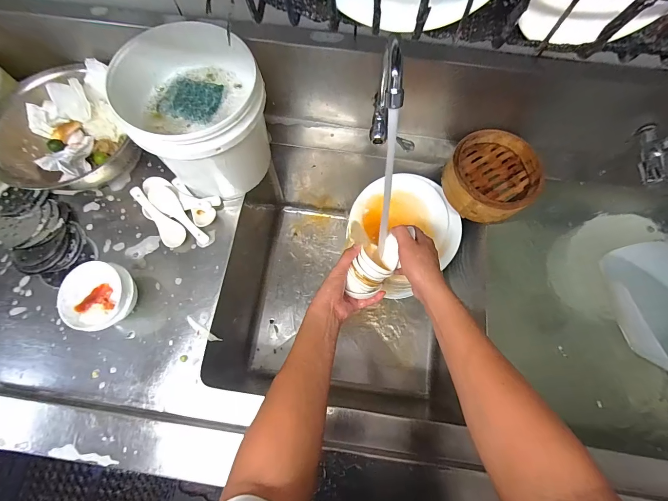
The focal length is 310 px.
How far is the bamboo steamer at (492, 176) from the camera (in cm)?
59.7
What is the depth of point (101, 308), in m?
0.50
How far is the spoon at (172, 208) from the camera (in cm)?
59.7
